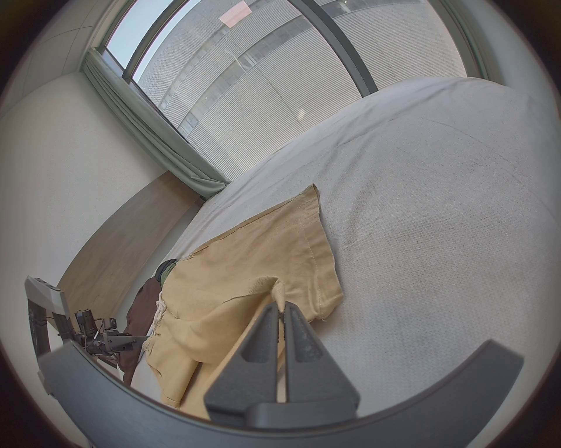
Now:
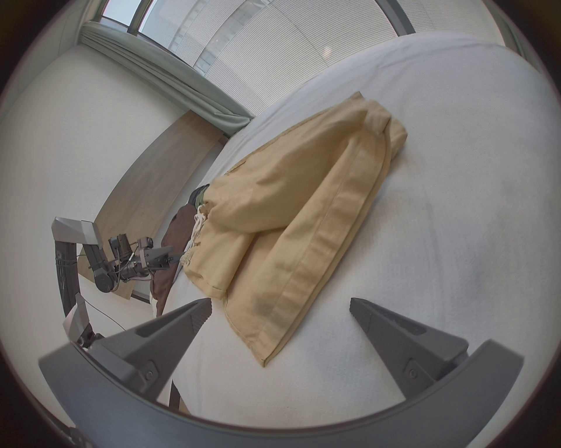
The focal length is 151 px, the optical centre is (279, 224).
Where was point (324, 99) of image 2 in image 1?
[283, 186]
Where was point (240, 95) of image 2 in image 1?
[217, 160]
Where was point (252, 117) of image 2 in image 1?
[228, 183]
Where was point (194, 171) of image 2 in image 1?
[167, 234]
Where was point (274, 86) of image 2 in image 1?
[248, 153]
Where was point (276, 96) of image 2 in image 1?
[250, 163]
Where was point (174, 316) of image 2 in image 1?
on the gripper
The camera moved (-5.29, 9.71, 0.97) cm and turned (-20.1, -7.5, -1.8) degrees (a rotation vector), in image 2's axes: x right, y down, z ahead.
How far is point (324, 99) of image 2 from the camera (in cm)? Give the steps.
Same point in image 1: (283, 186)
Lens distortion: too large to triangulate
Depth ≈ 30.7 cm
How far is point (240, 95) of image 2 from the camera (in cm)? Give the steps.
Same point in image 1: (217, 160)
Lens distortion: too large to triangulate
Depth ≈ 102.0 cm
